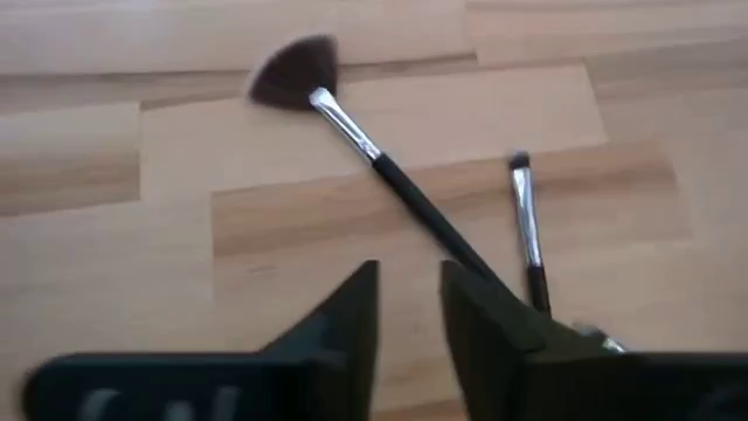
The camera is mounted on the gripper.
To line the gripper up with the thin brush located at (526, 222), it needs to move 52 millimeters right.
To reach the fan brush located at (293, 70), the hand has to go left.
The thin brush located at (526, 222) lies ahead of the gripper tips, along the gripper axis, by 50 millimeters.
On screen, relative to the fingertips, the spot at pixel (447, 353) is lower.
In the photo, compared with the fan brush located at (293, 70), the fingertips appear lower.
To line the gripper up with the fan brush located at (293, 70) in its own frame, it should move 48 millimeters left and 58 millimeters up.
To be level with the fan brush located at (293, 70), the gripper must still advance 84 millimeters.
